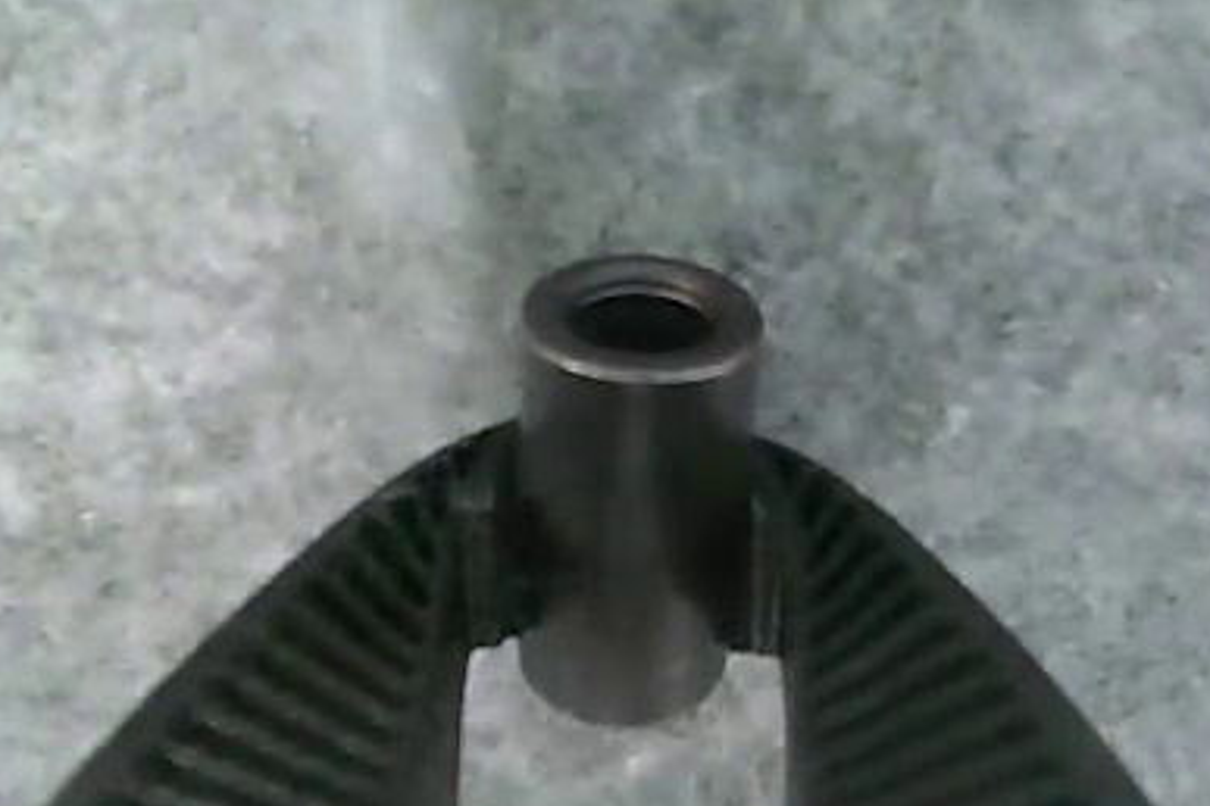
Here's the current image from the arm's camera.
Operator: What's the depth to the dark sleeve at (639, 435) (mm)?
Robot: 106
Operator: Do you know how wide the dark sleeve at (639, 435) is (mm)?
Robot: 19
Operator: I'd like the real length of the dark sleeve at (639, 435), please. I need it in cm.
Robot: 4.0
